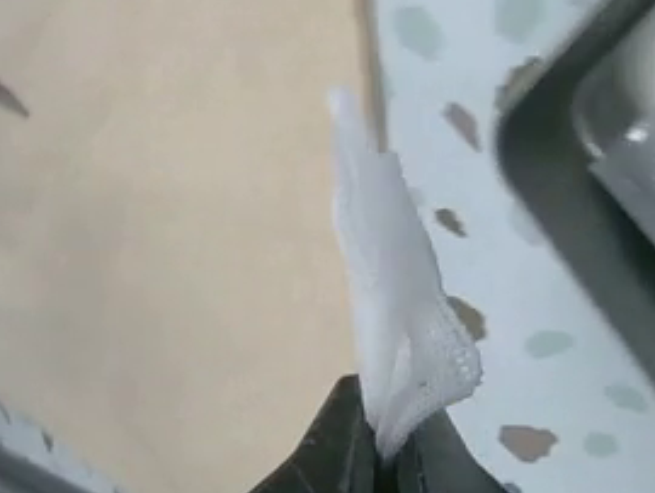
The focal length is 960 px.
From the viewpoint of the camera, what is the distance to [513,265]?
9.39 inches

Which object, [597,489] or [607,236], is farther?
[597,489]

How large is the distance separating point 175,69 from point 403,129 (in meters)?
0.101

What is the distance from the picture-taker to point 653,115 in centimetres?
18.9

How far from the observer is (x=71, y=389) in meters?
0.504

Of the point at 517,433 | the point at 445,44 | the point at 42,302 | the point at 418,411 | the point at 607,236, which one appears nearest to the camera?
the point at 418,411

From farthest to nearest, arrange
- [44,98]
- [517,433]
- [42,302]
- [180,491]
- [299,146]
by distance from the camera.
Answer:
[42,302], [180,491], [44,98], [299,146], [517,433]

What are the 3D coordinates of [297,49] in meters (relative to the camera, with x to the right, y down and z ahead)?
(-0.008, -0.054, 0.267)

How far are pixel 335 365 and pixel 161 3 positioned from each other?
12.8 cm

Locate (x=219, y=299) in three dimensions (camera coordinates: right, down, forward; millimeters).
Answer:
(-39, 20, 351)

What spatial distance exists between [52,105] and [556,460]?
25.4cm

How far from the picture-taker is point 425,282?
0.127 metres

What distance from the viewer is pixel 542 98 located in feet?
0.625

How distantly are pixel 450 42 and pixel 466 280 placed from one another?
0.063 meters

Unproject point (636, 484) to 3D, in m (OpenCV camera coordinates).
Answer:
(0.077, 0.059, 0.231)

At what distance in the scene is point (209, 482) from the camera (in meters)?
0.416

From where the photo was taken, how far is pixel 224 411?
38.2 cm

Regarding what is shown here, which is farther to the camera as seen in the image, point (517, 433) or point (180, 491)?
point (180, 491)

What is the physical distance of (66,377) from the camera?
504 mm

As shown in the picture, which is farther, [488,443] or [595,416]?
[488,443]

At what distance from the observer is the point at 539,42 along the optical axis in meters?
0.209

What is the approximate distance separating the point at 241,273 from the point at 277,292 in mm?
20

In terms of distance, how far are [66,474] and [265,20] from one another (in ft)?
1.277
